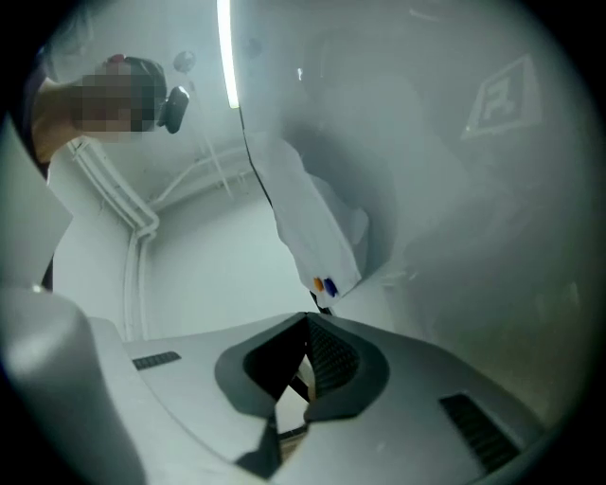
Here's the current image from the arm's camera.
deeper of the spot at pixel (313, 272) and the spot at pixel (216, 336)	The spot at pixel (216, 336).
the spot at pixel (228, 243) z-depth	163.4 centimetres.
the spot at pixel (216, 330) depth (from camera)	114.1 centimetres.
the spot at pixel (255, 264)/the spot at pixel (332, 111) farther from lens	The spot at pixel (255, 264).
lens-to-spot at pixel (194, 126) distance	131.3 centimetres.
